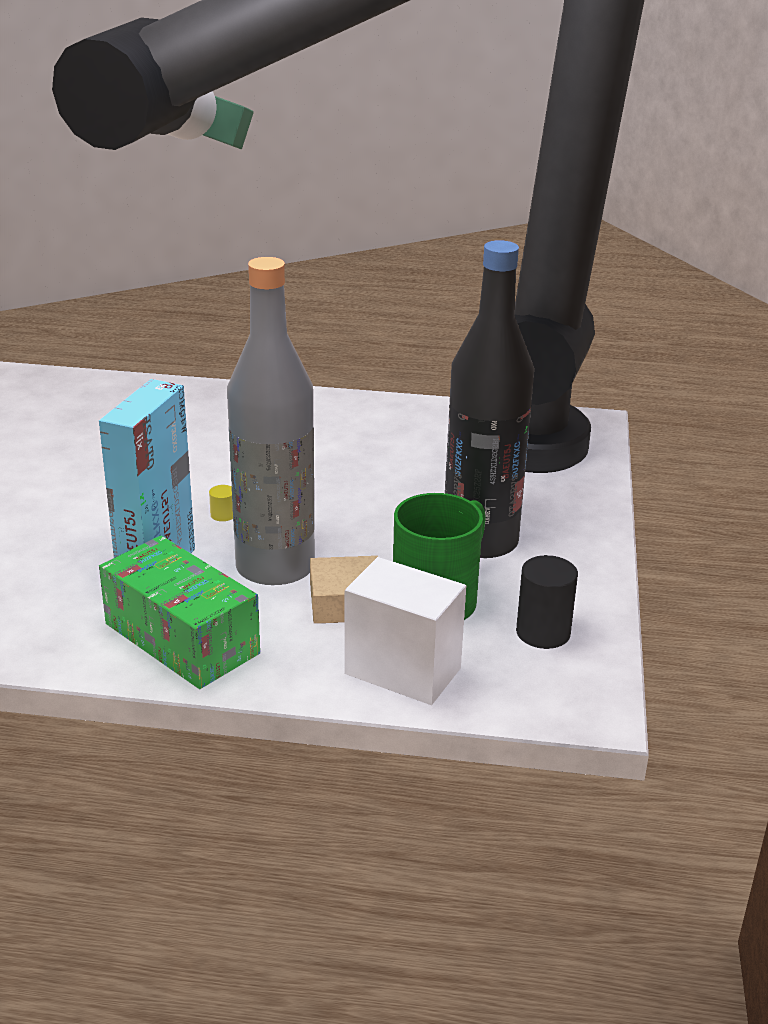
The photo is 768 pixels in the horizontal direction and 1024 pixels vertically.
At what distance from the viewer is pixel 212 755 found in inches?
90.18

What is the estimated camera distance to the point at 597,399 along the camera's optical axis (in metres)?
3.533

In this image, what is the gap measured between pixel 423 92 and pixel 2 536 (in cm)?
341.3

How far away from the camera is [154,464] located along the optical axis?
3.678 feet

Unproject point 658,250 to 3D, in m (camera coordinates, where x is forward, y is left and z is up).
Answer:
(4.550, -0.981, 0.934)

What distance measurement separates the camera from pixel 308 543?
1.187 metres

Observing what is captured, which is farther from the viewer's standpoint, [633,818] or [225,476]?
[633,818]

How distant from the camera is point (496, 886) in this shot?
2.046 m

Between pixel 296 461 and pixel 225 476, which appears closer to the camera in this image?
pixel 296 461

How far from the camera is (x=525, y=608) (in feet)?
3.622

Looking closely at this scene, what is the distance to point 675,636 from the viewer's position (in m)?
2.619

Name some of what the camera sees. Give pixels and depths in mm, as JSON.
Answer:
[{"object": "bottle", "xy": [492, 406], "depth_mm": 1147}]

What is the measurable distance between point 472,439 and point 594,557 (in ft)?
0.590

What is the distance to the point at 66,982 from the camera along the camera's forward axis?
6.150ft

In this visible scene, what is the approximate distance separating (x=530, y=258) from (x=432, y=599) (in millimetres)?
434

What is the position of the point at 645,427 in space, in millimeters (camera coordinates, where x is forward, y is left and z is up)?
(3398, -698, 225)

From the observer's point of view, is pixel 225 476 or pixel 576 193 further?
pixel 225 476

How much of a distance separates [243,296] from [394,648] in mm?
3212
